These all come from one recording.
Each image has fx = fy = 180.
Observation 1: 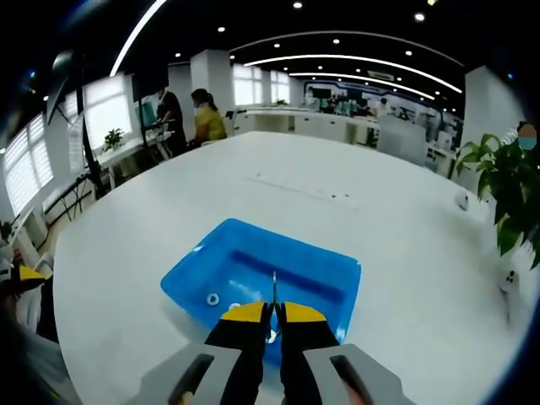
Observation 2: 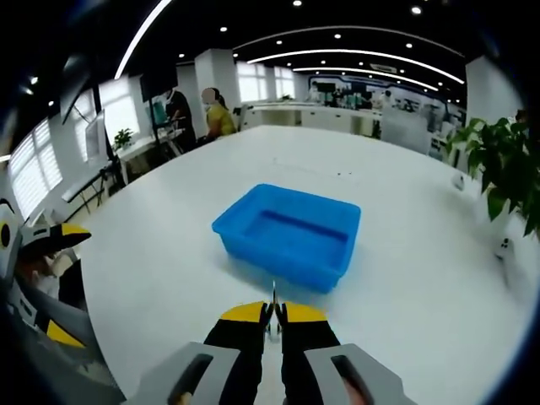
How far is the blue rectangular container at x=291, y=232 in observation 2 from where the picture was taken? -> 27.0 centimetres.
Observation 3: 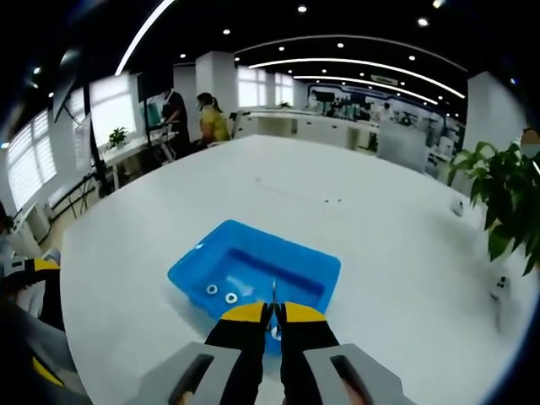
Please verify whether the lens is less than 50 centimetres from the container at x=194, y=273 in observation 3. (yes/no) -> Yes.
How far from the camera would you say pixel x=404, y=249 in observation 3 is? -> 26.5 centimetres.
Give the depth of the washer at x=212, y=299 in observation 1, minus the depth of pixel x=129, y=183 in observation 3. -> -35.1 centimetres.
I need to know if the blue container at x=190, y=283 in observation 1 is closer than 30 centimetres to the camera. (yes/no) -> Yes.
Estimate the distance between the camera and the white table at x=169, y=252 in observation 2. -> 25.4 centimetres.
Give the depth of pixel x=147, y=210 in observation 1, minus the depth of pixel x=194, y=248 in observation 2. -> 8.0 centimetres.
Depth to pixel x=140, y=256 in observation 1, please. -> 23.2 centimetres.
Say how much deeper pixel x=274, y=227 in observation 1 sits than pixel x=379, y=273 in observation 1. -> 8.6 centimetres.
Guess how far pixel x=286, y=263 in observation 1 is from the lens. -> 20.5 centimetres.
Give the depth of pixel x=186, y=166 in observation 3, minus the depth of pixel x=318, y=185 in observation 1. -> 20.6 centimetres.
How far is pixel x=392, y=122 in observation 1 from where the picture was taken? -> 102.5 centimetres.
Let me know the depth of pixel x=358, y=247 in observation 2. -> 23.8 centimetres.
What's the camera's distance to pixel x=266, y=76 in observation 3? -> 439.1 centimetres.
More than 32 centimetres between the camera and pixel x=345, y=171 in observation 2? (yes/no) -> Yes.
